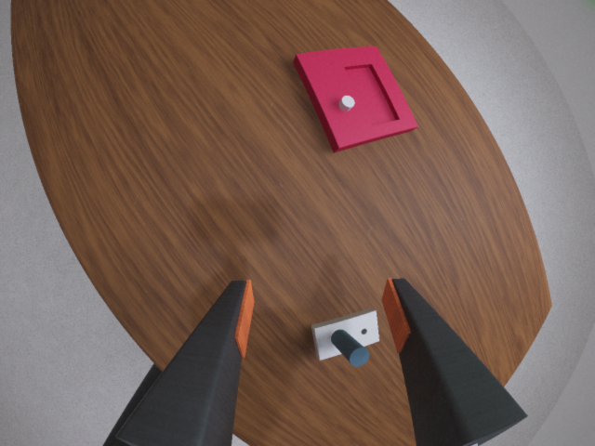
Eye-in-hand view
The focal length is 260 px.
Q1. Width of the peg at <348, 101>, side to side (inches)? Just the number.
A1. 0.5

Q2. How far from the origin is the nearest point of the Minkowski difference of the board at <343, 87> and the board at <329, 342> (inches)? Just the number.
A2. 6.1

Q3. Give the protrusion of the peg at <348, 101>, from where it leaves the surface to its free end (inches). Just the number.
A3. 0.4

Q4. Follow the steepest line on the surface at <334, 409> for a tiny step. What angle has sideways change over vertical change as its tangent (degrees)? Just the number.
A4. 90

